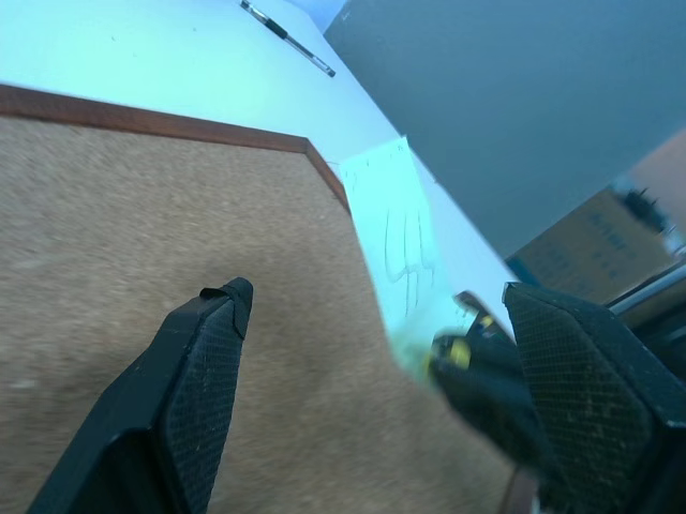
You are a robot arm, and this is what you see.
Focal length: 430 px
> Please estimate how far the point at (237, 467) lies from the point at (64, 350). [m]
~0.066 metres
> depth of the point at (467, 341)
[m]
~0.130 metres
> what is distance of the point at (64, 350) to the camera
[m]
~0.127 metres
